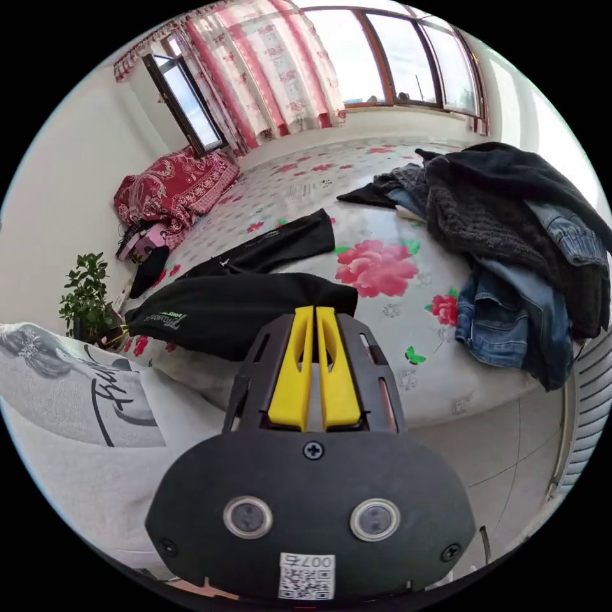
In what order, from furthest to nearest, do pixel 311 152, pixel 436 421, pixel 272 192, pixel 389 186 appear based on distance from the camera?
pixel 311 152 → pixel 272 192 → pixel 389 186 → pixel 436 421

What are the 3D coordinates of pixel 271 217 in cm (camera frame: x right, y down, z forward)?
(-15.7, -41.9, 70.9)

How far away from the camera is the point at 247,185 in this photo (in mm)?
1176

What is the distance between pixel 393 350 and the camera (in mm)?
297

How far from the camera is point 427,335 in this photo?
288mm

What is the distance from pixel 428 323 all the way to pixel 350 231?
0.352 m

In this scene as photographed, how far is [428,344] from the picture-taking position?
278mm

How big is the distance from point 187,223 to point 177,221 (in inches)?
2.99

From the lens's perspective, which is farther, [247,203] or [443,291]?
[247,203]

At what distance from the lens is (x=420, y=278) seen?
1.155 feet

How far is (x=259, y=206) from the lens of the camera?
0.823 metres

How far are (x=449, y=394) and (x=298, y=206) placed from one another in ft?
2.627

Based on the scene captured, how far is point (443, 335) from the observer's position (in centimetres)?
27.7

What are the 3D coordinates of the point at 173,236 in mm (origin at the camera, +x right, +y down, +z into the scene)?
(-903, -511, 940)

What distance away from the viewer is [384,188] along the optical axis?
549 millimetres

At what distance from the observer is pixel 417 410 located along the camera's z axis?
0.237 m

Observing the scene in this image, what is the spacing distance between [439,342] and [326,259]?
0.335m

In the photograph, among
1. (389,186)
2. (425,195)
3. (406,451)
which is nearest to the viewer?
(406,451)

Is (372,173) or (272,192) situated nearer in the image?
(372,173)

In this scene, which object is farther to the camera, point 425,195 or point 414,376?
point 425,195

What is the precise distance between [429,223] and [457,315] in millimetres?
264

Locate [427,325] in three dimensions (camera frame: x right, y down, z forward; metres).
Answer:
(0.231, 0.024, 0.297)

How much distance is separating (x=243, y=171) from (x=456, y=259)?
198.5cm
